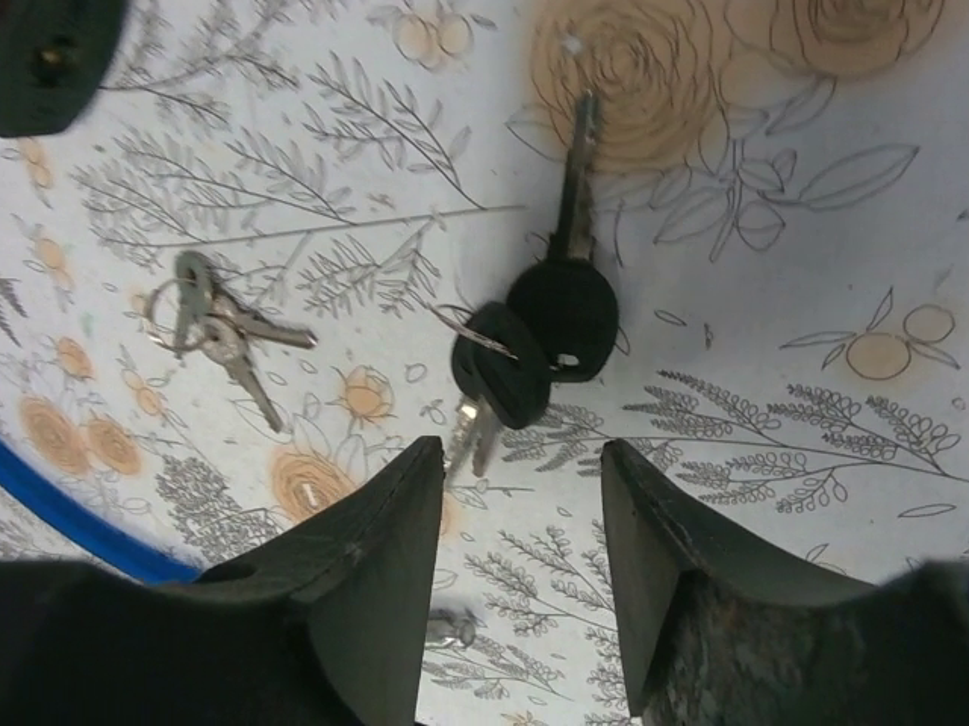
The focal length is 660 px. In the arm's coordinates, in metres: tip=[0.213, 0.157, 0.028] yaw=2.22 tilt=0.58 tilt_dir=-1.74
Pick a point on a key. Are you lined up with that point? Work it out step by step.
Key: at (560, 298)
Spot straight below the gripper: (561, 403)
Offset right in the picture ~ 0.003 m
Offset up in the picture ~ 0.032 m
Picture right, in the arm's axes = (cos(yaw), sin(yaw)) = (cos(2.22), sin(2.22)) = (-0.605, 0.797)
Picture up, in the arm's axes = (-sin(yaw), cos(yaw)) = (-0.797, -0.605)
Move = offset right * picture right + offset up * picture up = 0.003 * (-0.605, 0.797) + 0.032 * (-0.797, -0.605) = (-0.027, -0.017) m
Target = tip + move = (0.213, 0.157) + (-0.027, -0.017) = (0.186, 0.140) m
Length of the move = sqrt((-0.027)**2 + (-0.017)**2) = 0.032 m
Lined up (within 0.02 m)? 0.032 >= 0.02, so no
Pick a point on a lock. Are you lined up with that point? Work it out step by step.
Lock: at (26, 49)
Spot straight below the gripper: (561, 403)
Offset right in the picture ~ -0.129 m
Offset up in the picture ~ 0.084 m
Picture right, in the arm's axes = (cos(yaw), sin(yaw)) = (cos(2.22), sin(2.22)) = (-0.605, 0.797)
Picture up, in the arm's axes = (-sin(yaw), cos(yaw)) = (-0.797, -0.605)
Move = offset right * picture right + offset up * picture up = -0.129 * (-0.605, 0.797) + 0.084 * (-0.797, -0.605) = (0.011, -0.154) m
Target = tip + move = (0.213, 0.157) + (0.011, -0.154) = (0.224, 0.003) m
Length of the move = sqrt(0.011**2 + (-0.154)**2) = 0.154 m
Lined up (within 0.02 m)? 0.154 >= 0.02, so no
